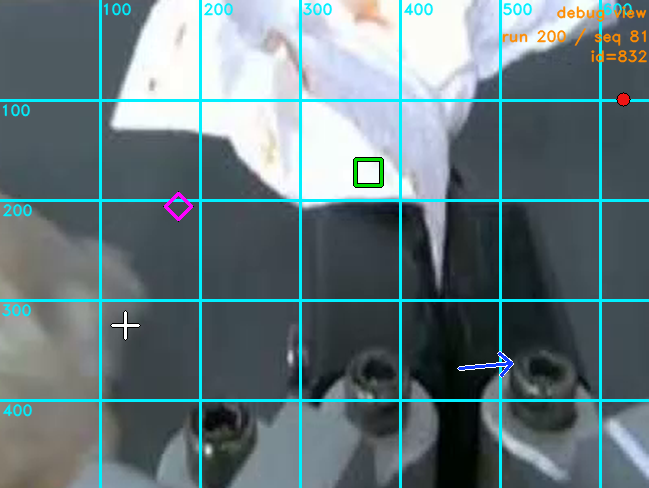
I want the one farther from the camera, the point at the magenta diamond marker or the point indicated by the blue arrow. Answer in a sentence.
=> When the point at the magenta diamond marker and the point indicated by the blue arrow are compared by camera distance, the farther is the point at the magenta diamond marker.
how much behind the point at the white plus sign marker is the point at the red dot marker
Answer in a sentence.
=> Along the optical axis, the point at the red dot marker is offset behind the point at the white plus sign marker by 1.3 inches.
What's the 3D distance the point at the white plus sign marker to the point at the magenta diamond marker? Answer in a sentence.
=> A string stretched from the point at the white plus sign marker to the point at the magenta diamond marker would measure 1.2 inches.
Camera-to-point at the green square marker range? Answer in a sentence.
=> The range from the camera to the point at the green square marker is 4.7 inches.
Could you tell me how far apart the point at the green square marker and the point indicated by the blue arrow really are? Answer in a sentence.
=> The estimated distance from the point indicated by the blue arrow to the point at the green square marker is 1.3 inches.
